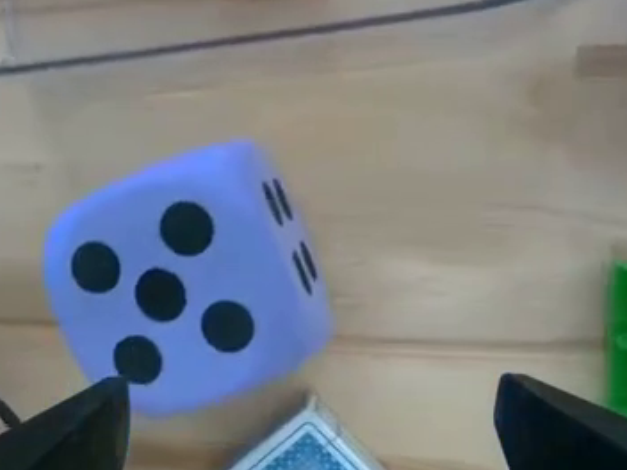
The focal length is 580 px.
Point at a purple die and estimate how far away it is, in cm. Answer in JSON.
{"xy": [184, 282], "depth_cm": 17.8}
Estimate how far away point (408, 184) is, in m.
0.239
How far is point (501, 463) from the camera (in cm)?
25.8
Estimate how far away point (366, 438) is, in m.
0.266
